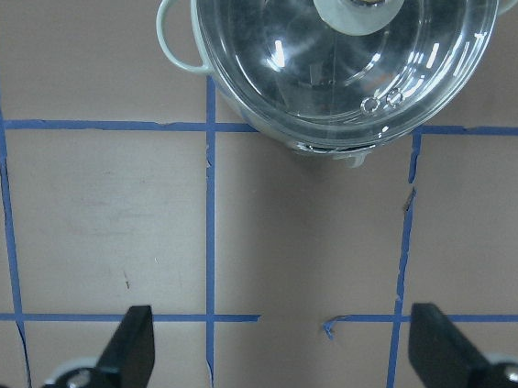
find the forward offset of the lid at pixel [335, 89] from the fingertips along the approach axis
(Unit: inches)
12.1 in
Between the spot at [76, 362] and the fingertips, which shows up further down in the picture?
the spot at [76, 362]
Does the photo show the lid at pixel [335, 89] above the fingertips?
yes
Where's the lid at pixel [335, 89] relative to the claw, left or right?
right
